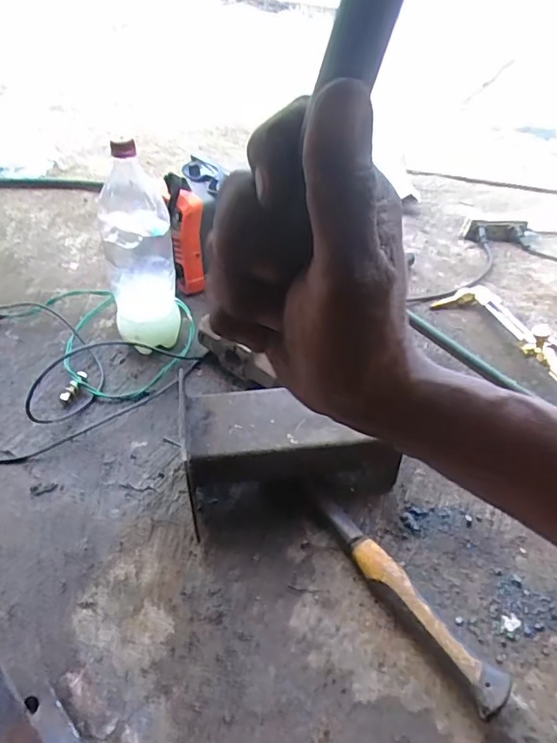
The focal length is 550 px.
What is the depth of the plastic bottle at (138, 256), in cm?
75.0
